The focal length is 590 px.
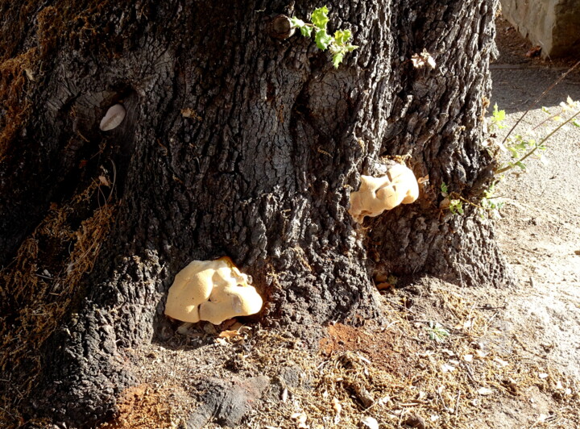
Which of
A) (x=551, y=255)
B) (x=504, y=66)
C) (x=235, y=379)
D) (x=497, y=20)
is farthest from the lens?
(x=497, y=20)

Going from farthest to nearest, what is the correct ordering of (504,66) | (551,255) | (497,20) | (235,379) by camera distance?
(497,20) → (504,66) → (551,255) → (235,379)

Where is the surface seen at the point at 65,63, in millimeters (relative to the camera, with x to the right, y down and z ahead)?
(-1212, -816, 3186)

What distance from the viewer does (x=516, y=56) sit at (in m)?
10.2

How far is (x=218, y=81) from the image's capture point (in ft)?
9.63

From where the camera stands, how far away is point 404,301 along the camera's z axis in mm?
3674

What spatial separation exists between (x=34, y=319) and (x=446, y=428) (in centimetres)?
226

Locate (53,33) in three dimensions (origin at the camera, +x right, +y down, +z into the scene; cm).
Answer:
(-131, -100, 326)

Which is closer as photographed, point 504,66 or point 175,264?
point 175,264

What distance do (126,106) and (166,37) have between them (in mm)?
536

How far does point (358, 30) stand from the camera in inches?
116

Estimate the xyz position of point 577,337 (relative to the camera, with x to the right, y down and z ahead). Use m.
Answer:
(1.77, 0.75, 3.62)

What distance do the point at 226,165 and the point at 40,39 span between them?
1.32 metres

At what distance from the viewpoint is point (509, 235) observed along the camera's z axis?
488 cm

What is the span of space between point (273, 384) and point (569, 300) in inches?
86.1

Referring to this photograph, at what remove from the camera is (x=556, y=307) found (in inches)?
151

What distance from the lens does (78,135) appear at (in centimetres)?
337

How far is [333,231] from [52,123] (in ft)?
5.61

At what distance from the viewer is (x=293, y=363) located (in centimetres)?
308

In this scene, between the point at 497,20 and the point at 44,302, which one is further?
the point at 497,20

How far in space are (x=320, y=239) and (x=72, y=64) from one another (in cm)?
164

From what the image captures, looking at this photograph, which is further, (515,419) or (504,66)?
(504,66)

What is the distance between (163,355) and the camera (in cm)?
304
